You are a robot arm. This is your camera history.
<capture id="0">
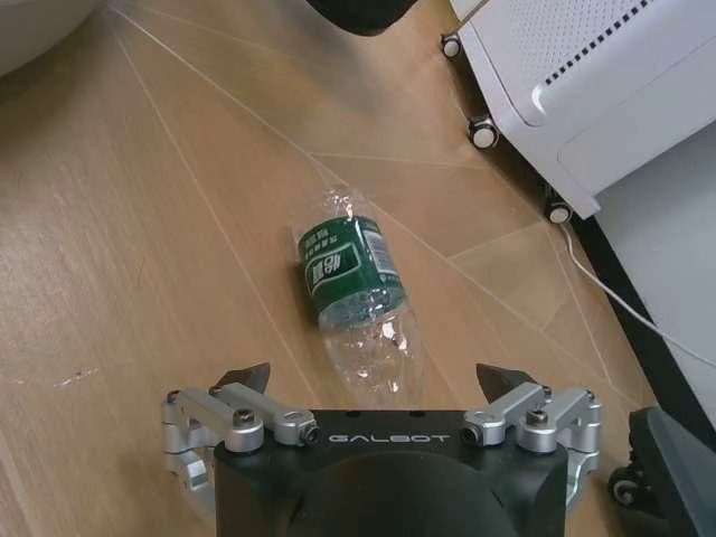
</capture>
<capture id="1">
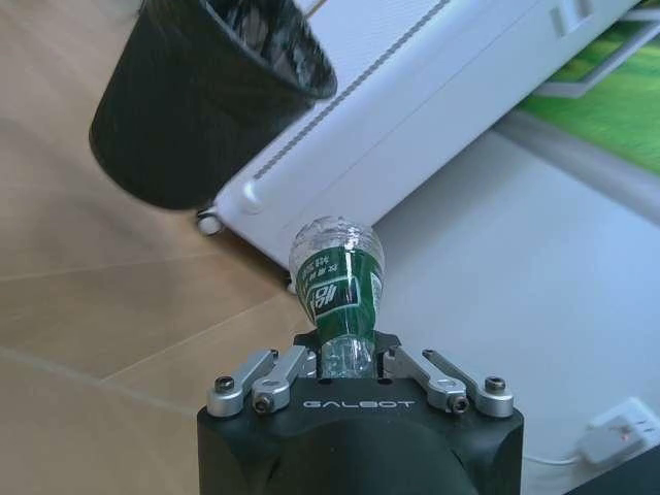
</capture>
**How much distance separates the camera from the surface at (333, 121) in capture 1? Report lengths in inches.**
Roughly 31.1 inches

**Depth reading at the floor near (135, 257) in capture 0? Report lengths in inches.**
Roughly 9.2 inches

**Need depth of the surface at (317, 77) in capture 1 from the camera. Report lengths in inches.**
Roughly 20.5 inches

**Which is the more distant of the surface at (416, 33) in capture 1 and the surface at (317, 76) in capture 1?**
The surface at (416, 33) in capture 1

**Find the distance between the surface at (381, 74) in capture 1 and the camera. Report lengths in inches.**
Roughly 30.1 inches

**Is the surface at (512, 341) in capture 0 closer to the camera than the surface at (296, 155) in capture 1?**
Yes

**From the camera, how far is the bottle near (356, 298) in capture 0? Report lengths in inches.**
Roughly 10.7 inches

